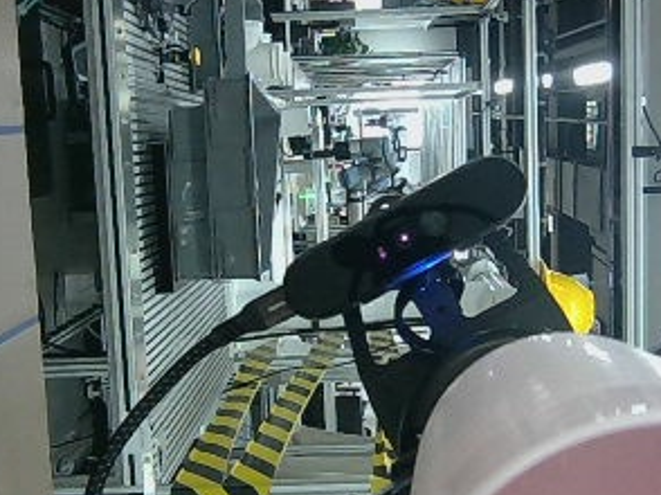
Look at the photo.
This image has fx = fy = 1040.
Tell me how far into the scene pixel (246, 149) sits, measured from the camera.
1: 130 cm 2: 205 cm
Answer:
2
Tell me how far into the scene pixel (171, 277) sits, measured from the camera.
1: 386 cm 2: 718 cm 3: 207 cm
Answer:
3
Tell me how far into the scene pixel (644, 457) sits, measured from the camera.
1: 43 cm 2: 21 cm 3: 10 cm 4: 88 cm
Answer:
2
